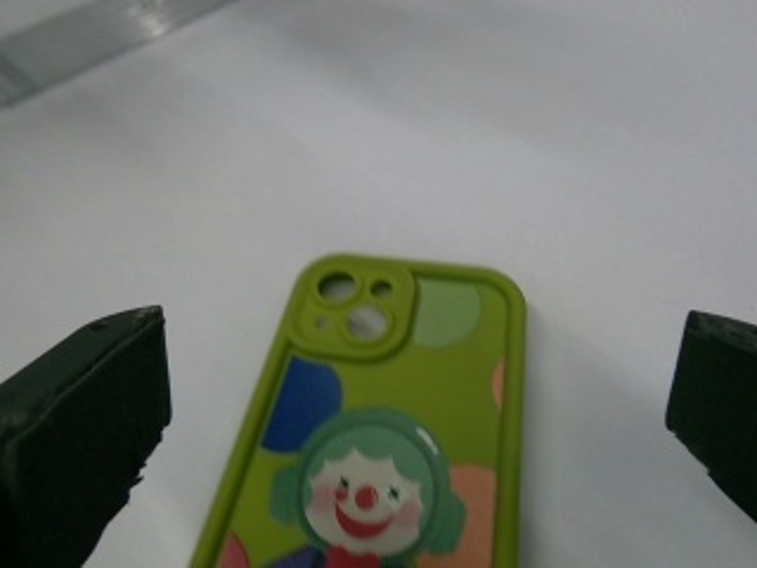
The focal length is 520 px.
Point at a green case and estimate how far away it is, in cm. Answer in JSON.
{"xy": [386, 427], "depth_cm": 13.8}
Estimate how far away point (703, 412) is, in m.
0.08
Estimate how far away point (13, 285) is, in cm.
20.3
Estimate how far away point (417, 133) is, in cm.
23.6
